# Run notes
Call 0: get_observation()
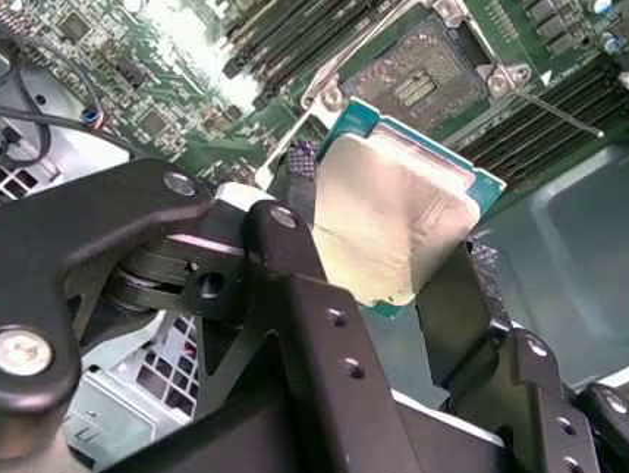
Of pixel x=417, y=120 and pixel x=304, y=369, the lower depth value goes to pixel x=304, y=369.
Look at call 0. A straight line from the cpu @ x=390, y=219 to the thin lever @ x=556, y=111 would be 198 millimeters long.
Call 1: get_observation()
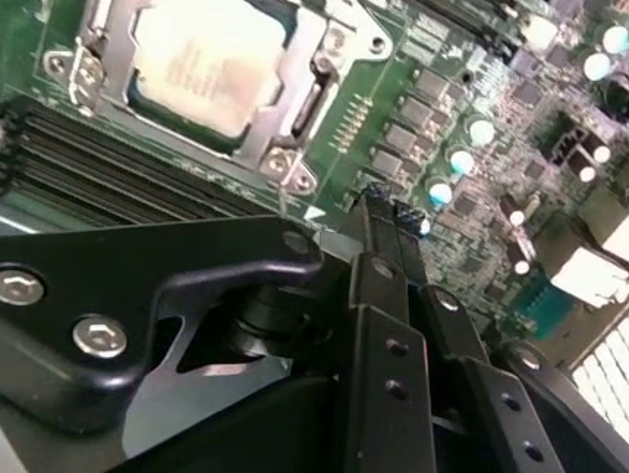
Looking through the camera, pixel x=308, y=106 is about 201 millimeters away.
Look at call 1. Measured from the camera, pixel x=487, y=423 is 84 millimeters away.
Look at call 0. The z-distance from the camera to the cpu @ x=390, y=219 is 146 millimeters.
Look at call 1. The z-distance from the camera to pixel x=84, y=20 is 192 millimeters.
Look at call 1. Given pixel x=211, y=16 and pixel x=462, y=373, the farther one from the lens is pixel x=211, y=16.
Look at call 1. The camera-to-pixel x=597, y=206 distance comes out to 207 millimeters.
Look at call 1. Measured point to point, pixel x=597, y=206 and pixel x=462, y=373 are 139 millimeters apart.
